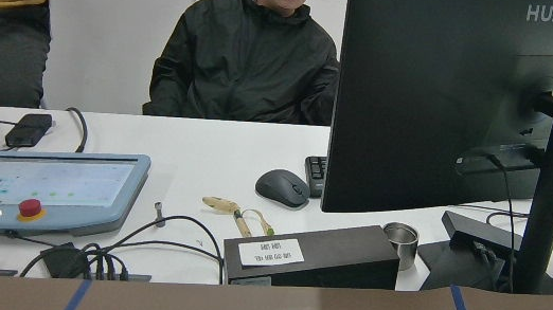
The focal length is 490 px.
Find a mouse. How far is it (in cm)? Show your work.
Position in the image: (281, 186)
Edges: (259, 177), (308, 197)
Size in the image = √((308 − 259)² + (197 − 177)²) = 53 px
Physical size ≈ 9.8 cm
Depth = focal length × physical size ÷ size in the image = 490 × 9.8 ÷ 53 = 90.6 cm
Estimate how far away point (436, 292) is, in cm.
54.4
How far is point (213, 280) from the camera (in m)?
0.683
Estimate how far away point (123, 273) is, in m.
0.612
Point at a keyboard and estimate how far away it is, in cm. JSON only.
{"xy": [314, 163], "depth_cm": 98.4}
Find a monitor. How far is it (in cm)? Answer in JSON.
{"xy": [460, 51], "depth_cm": 55.7}
